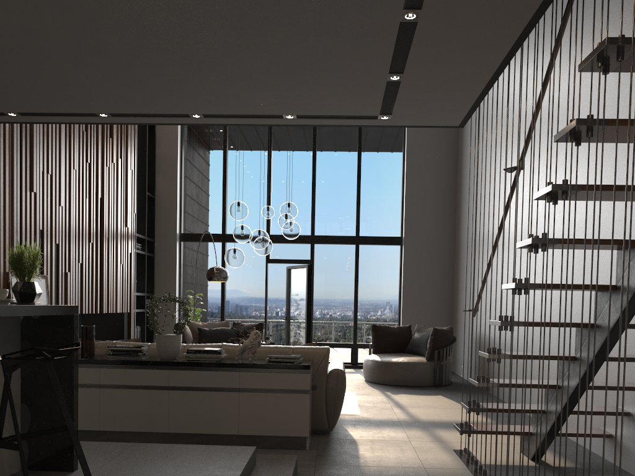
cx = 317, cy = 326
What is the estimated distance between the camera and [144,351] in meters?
4.63

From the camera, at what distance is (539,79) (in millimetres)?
5992

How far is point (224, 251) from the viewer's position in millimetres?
10441

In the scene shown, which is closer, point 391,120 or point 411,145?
point 391,120

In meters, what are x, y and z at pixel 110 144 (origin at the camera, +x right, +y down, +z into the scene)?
(-2.98, -2.63, 7.82)

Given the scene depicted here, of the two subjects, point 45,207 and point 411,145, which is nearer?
point 45,207

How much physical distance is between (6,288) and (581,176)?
5604 mm

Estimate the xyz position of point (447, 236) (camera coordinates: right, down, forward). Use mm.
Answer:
(2420, -1675, 10111)

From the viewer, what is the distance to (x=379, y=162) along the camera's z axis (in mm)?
10372

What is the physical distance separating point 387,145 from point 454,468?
7.79 meters

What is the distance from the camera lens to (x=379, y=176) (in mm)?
10384

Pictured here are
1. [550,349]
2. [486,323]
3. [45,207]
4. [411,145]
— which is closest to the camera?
[550,349]

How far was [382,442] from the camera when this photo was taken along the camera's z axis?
15.4ft

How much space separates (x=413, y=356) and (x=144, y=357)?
490 centimetres

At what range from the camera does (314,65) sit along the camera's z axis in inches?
131

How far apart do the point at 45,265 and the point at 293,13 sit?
4.62 meters

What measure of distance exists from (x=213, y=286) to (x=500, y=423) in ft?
21.6

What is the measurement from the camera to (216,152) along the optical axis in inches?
413

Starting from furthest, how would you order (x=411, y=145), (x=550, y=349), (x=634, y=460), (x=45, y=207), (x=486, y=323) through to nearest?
1. (x=411, y=145)
2. (x=486, y=323)
3. (x=45, y=207)
4. (x=550, y=349)
5. (x=634, y=460)

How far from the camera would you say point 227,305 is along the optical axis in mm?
10581

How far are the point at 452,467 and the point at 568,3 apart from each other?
9.75ft

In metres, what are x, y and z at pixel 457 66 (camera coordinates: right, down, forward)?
(0.85, -1.58, 3.29)

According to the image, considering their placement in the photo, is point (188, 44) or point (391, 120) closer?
point (188, 44)
